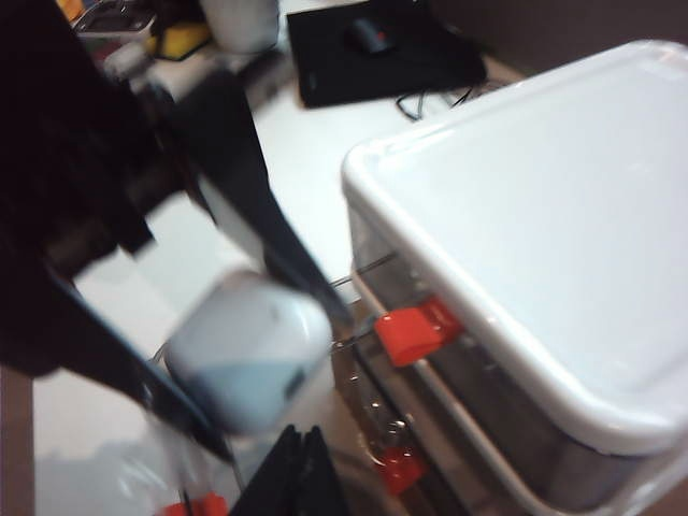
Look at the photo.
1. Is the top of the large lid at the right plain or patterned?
Plain
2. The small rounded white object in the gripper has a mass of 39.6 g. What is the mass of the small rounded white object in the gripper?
39.6 g
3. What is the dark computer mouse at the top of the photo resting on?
A black mat
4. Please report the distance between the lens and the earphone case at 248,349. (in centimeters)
13.3
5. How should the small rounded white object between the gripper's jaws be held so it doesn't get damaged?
Gently but securely
